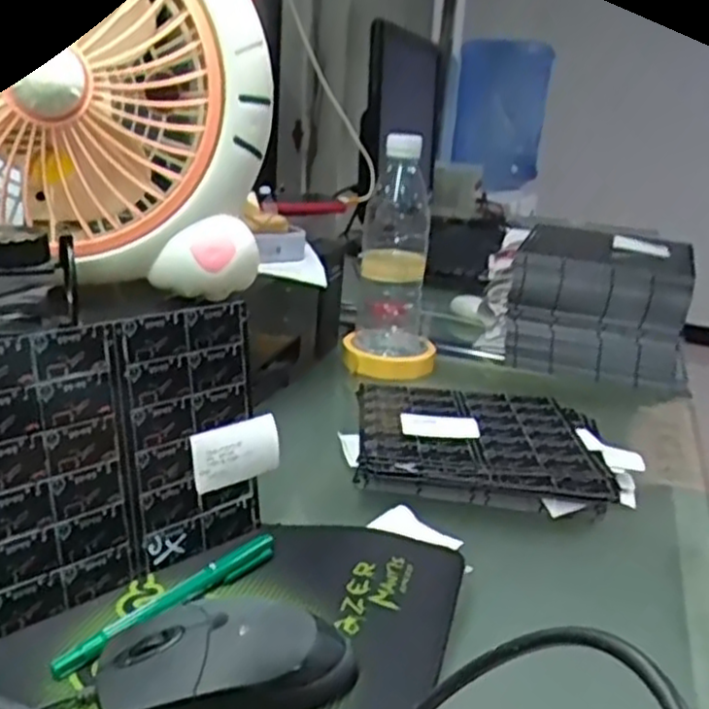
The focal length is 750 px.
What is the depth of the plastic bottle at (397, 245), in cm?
75.2
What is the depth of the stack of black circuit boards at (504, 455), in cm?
57.5
